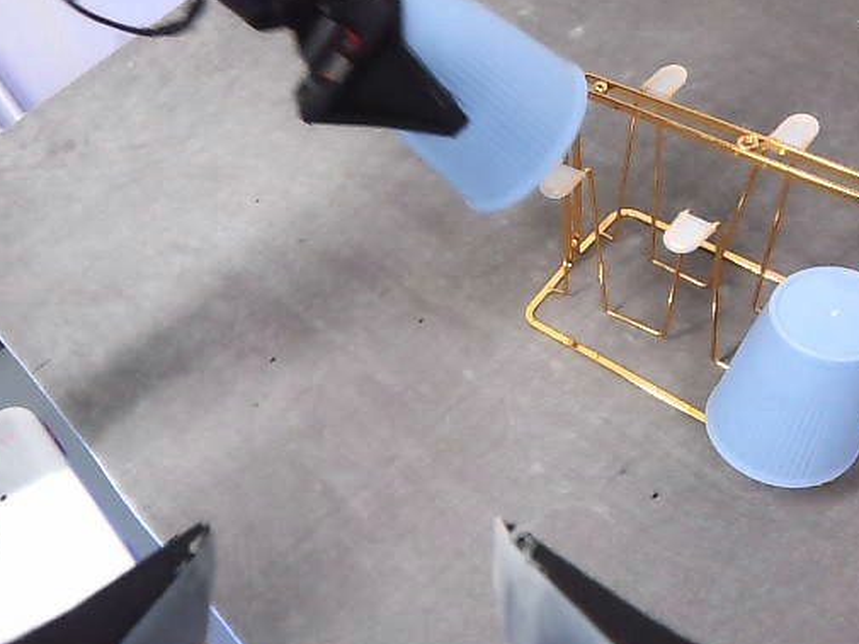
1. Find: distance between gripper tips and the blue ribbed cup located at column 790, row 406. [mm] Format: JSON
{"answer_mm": 333}
